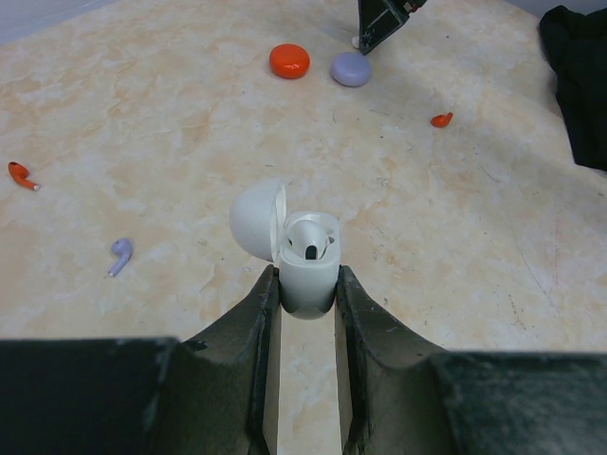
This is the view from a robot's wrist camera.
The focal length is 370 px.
### From this vantage point, how far off is the white charging case @ (309,277)?
Around 115 millimeters

### Which lies at a shorter distance from the camera: the seated earbud @ (307,245) or the lavender earbud @ (120,254)?
The seated earbud

### Using depth, how far is the lid @ (254,220) from the lavender earbud @ (120,254)?
Around 237 millimeters

### Of the red earbud @ (20,175) and the lid @ (254,220), which one is farther from the camera?
The red earbud

### Grasp planning: width of the lid @ (254,220)?
Around 18 millimeters

